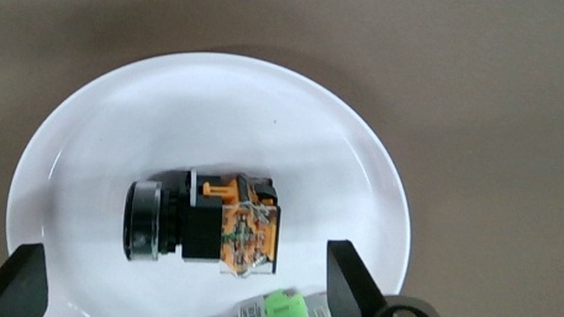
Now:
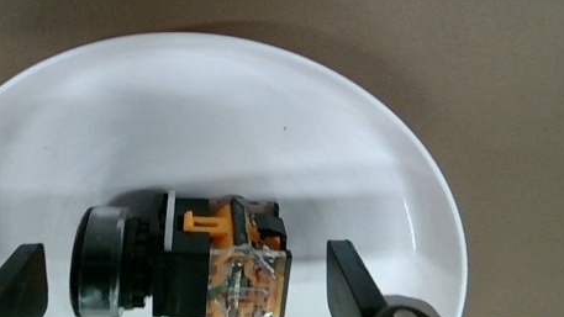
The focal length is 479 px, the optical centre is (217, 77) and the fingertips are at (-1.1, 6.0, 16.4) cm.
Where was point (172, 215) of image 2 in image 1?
[194, 184]
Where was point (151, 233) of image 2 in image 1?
[180, 195]
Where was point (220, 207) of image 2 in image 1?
[229, 181]
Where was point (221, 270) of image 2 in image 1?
[231, 221]
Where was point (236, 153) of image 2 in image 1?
[240, 140]
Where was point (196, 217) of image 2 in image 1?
[212, 187]
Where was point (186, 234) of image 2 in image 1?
[205, 197]
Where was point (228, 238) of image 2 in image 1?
[235, 199]
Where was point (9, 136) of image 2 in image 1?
[74, 132]
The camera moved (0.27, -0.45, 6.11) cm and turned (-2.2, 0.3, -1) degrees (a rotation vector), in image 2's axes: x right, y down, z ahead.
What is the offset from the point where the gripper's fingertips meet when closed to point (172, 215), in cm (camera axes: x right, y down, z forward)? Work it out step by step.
Match in image 1: (194, 184)
Lens distortion: small
Without the rotation = (194, 184) rotated by (2.2, -0.3, 1) degrees = (190, 164)
Parallax in y = 164 − 215 = -51 px
Pixels from centre = 164 − 77 = 87 px
Depth = (focal length × move down − pixels from centre × move ahead) ÷ parallax = (479 × (-0.45) − 87 × 6.11) ÷ (-51) = (-215.55 − 531.57) ÷ (-51) = -747.12 ÷ (-51) = 14.6 cm
Right of the camera = (x − centre x) × depth ÷ focal length = (172 − 217) × 14.6 ÷ 479 = -1.4 cm
Down from the camera = (y − centre y) × depth ÷ focal length = (215 − 77) × 14.6 ÷ 479 = 4.2 cm
Offset = (right, down, depth) − fingertips = (-1.4, 4.2, 14.6) − (-1.1, 6.0, 16.4) = (-0.3, -1.8, -1.8) cm
Between the fingers? no
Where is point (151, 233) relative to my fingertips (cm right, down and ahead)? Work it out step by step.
Match in image 1: (180, 195)
Lens distortion: small
Without the rotation = (180, 195) rotated by (2.2, -0.3, 1) degrees = (176, 175)
Parallax in y = 175 − 233 = -58 px
Pixels from centre = 175 − 77 = 98 px
Depth = (focal length × move down − pixels from centre × move ahead) ÷ parallax = (479 × (-0.45) − 98 × 6.11) ÷ (-58) = (-215.55 − 598.78) ÷ (-58) = -814.33 ÷ (-58) = 14.0 cm
Right of the camera = (x − centre x) × depth ÷ focal length = (151 − 217) × 14.0 ÷ 479 = -1.9 cm
Down from the camera = (y − centre y) × depth ÷ focal length = (233 − 77) × 14.0 ÷ 479 = 4.6 cm
Offset = (right, down, depth) − fingertips = (-1.9, 4.6, 14.0) − (-1.1, 6.0, 16.4) = (-0.8, -1.4, -2.4) cm
Between the fingers? maybe
